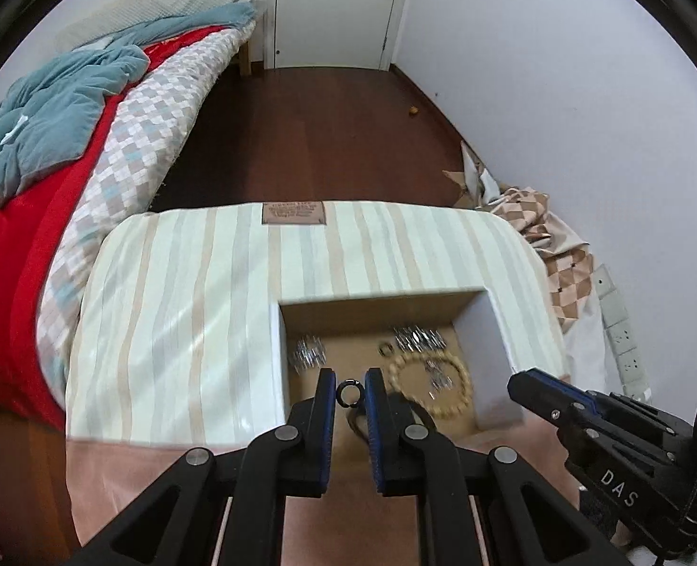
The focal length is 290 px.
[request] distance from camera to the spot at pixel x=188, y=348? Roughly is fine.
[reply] 237mm
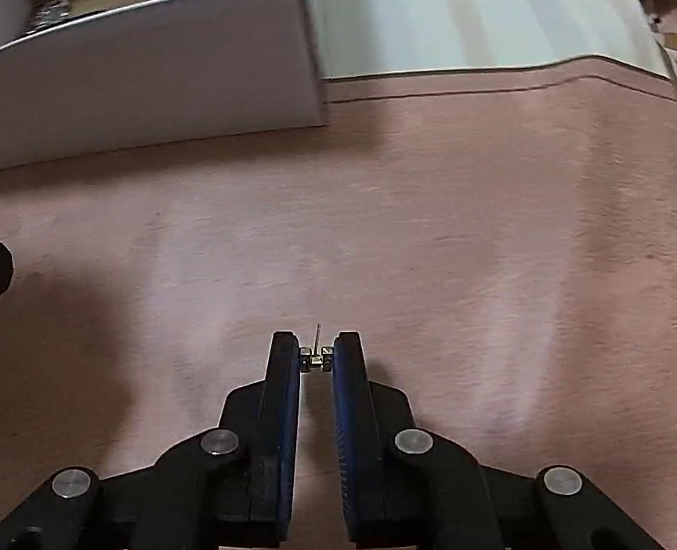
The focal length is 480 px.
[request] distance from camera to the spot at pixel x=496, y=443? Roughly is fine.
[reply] 137mm
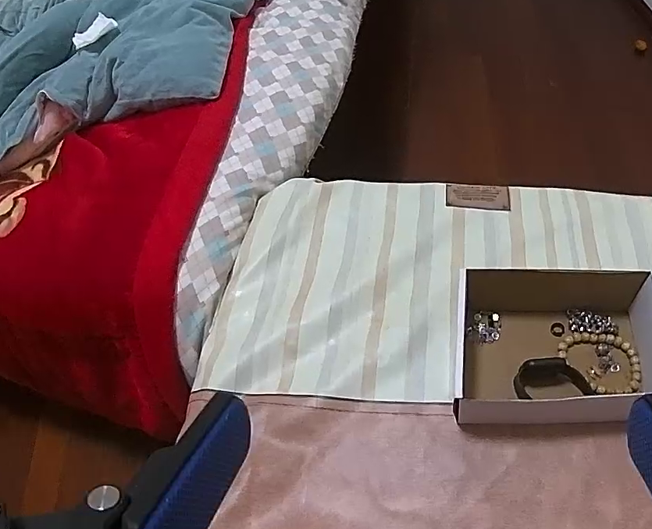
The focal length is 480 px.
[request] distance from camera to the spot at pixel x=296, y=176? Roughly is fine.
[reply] 671mm
